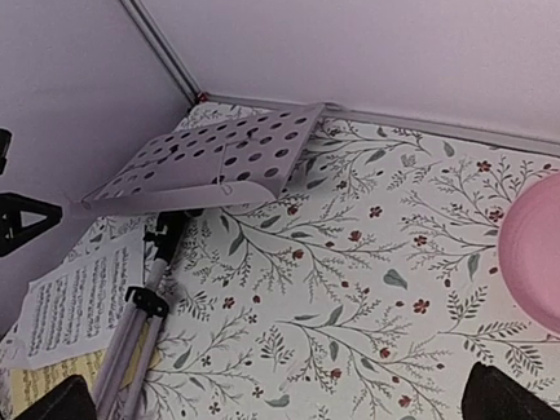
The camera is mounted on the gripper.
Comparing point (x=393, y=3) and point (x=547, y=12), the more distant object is point (x=393, y=3).
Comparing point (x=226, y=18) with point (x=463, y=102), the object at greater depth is point (x=226, y=18).
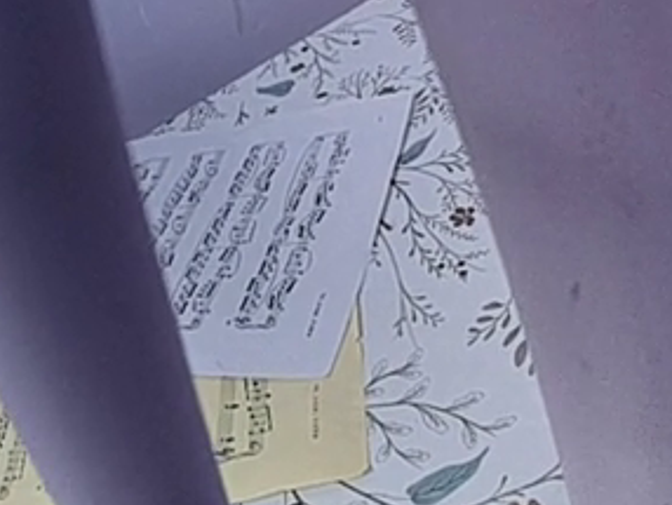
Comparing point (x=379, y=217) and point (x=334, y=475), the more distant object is point (x=379, y=217).
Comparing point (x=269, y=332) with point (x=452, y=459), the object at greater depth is point (x=269, y=332).
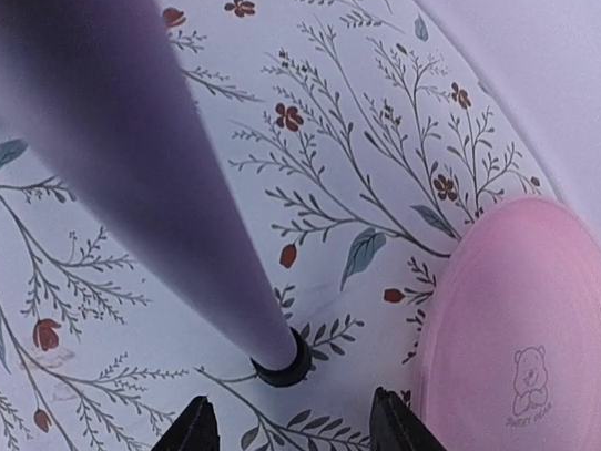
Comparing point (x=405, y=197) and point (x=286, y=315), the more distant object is point (x=405, y=197).
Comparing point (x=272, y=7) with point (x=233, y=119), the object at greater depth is point (x=272, y=7).
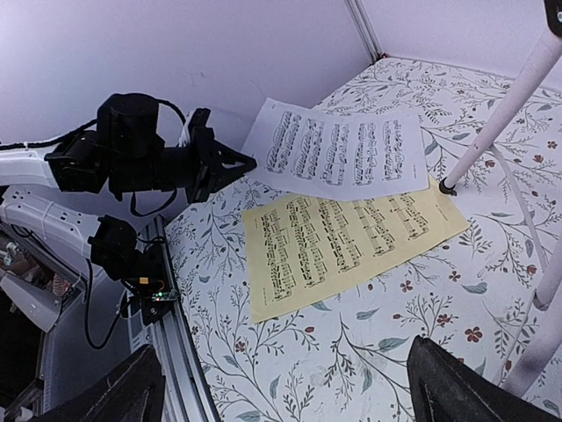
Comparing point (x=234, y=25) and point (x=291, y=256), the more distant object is point (x=234, y=25).
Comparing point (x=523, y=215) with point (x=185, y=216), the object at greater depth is point (x=185, y=216).
